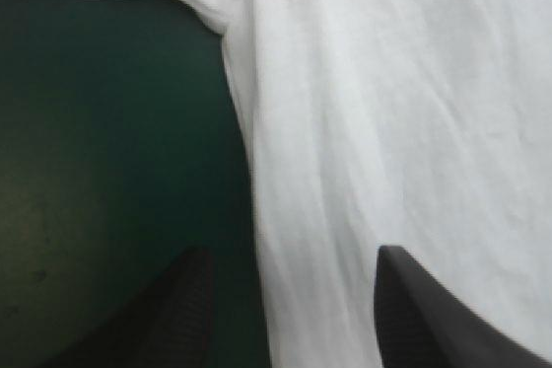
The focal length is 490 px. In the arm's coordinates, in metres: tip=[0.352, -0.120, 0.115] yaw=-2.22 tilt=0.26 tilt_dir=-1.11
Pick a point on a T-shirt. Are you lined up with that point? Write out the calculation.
T-shirt: pixel (420, 83)
Going straight down, the gripper lands at: (285, 241)
Error right in the picture ≈ 0.044 m
Error up in the picture ≈ 0.047 m
Picture right, in the arm's axes = (cos(yaw), sin(yaw)) = (cos(-2.22), sin(-2.22)) = (-0.605, -0.797)
Picture up, in the arm's axes = (-sin(yaw), cos(yaw)) = (0.797, -0.605)
Move = error right × picture right + error up × picture up = 0.044 × (-0.605, -0.797) + 0.047 × (0.797, -0.605) = (0.011, -0.064) m
New position = tip + move = (0.352, -0.120) + (0.011, -0.064) = (0.363, -0.184) m
Length of the move = √(0.011² + (-0.064)²) = 0.065 m
Lined up (within 0.02 m)? 0.065 ≥ 0.02, so no
